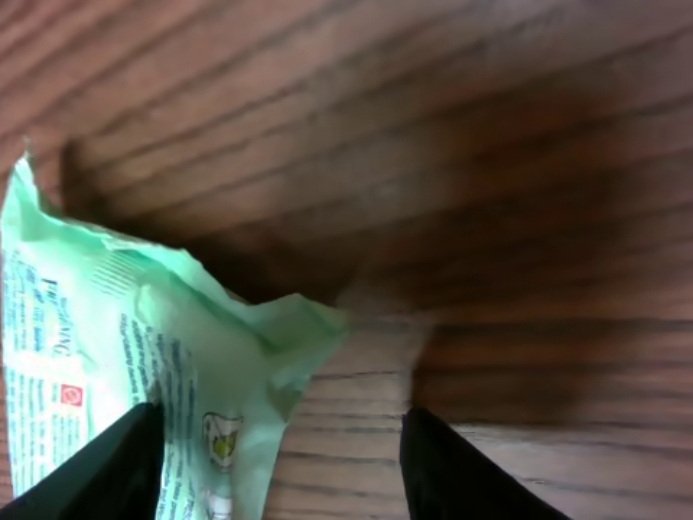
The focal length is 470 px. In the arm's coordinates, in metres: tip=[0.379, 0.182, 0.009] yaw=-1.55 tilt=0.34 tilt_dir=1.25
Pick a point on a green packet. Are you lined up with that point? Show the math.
Green packet: at (127, 332)
Where the gripper would land: (291, 417)
Offset right in the image ~ -0.033 m
Offset up in the image ~ 0.018 m
Image right, in the arm's axes = (cos(yaw), sin(yaw)) = (cos(-1.55), sin(-1.55)) = (0.021, -1.000)
Image up, in the arm's axes = (-sin(yaw), cos(yaw)) = (1.000, 0.021)
Move = offset right * image right + offset up * image up = -0.033 * (0.021, -1.000) + 0.018 * (1.000, 0.021) = (0.017, 0.033) m
New position = tip + move = (0.379, 0.182) + (0.017, 0.033) = (0.396, 0.215) m
Distance to move = sqrt(0.017**2 + 0.033**2) = 0.037 m
Lined up (within 0.02 m)? 0.037 >= 0.02, so no
